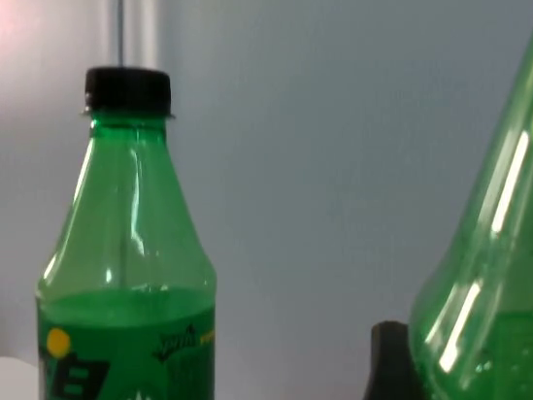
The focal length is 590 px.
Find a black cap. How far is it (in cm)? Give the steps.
Pixel: (117, 89)
Endpoints: (85, 88), (170, 93)
Size in the image = sqrt((170 - 85)^2 + (93 - 88)^2) = 85 px
True size: about 2.8 cm
Depth = focal length * true size / size in the image = 590 * 2.8 / 85 = 19.4 cm
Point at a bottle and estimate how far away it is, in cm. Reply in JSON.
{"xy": [126, 288], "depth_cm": 19.4}
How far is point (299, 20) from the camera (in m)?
0.38
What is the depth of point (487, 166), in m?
0.31
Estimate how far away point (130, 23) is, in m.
0.48
